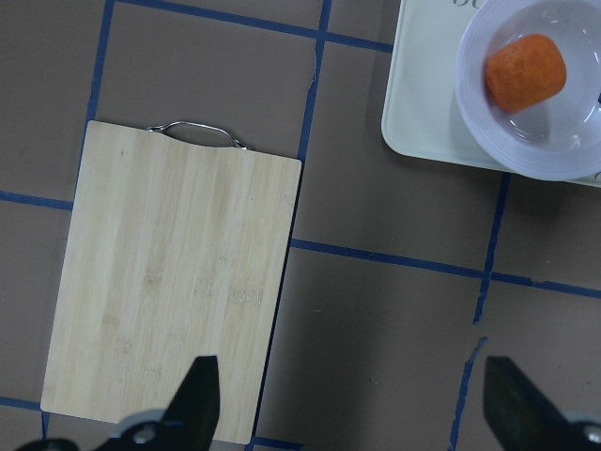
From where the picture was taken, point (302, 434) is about 514 mm away.
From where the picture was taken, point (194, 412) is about 120 mm away.
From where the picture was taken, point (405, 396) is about 514 mm away.
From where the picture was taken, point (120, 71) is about 490 mm away.
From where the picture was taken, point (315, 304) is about 508 mm away.
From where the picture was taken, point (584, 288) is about 517 mm away.
